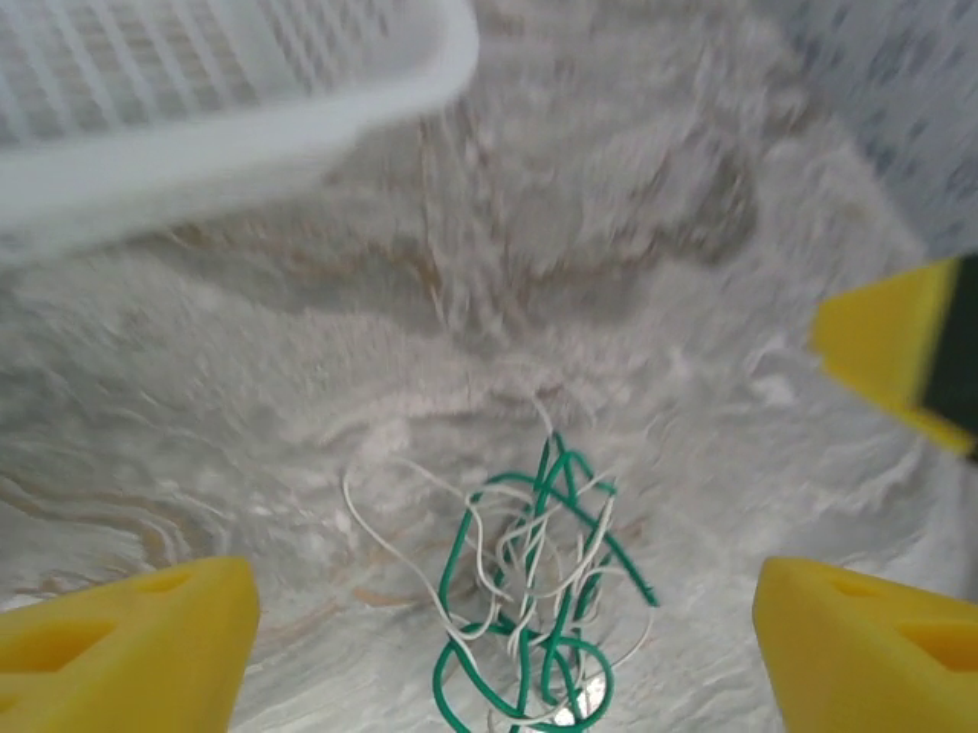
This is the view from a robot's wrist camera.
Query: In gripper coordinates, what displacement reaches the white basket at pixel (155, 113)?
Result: 0.149 meters to the left, 0.060 meters up, 0.204 meters forward.
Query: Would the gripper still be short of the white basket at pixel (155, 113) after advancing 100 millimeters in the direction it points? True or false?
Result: True.
